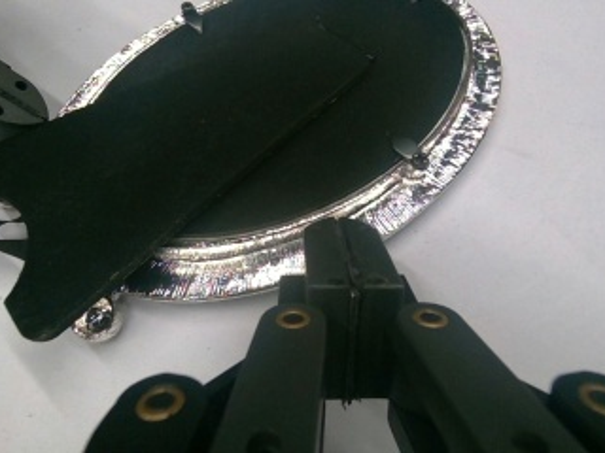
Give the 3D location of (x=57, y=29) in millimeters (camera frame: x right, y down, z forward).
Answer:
(-103, -83, 170)

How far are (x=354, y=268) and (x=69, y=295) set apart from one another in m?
0.064

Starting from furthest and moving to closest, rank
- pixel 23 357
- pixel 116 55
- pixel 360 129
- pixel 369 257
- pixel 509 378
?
pixel 116 55
pixel 360 129
pixel 23 357
pixel 369 257
pixel 509 378

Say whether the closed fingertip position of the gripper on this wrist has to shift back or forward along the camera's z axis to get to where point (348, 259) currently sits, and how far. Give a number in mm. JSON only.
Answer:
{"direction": "back", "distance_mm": 33}

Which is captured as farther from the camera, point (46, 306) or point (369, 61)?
point (369, 61)

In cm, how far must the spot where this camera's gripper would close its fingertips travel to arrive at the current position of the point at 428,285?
2.8

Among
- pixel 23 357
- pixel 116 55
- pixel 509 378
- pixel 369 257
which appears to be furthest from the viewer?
pixel 116 55

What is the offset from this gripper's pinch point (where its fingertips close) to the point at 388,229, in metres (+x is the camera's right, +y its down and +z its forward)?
(0.016, -0.006, 0.003)

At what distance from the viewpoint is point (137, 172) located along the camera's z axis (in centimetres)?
11.2

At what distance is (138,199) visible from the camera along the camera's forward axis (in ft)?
0.350

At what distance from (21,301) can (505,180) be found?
13.7 cm

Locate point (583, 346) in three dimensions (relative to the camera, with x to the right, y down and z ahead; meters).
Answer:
(0.072, 0.031, 0.104)

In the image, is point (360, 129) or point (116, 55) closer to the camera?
point (360, 129)

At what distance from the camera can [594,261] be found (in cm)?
11.6

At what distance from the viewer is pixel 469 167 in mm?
133

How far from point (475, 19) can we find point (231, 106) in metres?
0.100

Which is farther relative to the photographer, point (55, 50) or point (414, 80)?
point (55, 50)

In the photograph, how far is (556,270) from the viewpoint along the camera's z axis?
11.5cm

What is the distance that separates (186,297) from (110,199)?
0.032 metres

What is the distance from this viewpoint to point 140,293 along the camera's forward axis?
106 mm

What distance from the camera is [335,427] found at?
89 millimetres

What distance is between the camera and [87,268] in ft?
0.313

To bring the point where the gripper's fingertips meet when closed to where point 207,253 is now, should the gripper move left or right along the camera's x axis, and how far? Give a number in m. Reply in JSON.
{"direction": "left", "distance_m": 0.034}

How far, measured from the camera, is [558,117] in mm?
144

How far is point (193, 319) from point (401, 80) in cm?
10.1

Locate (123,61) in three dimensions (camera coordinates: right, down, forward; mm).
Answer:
(-65, -60, 147)

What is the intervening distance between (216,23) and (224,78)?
0.033m
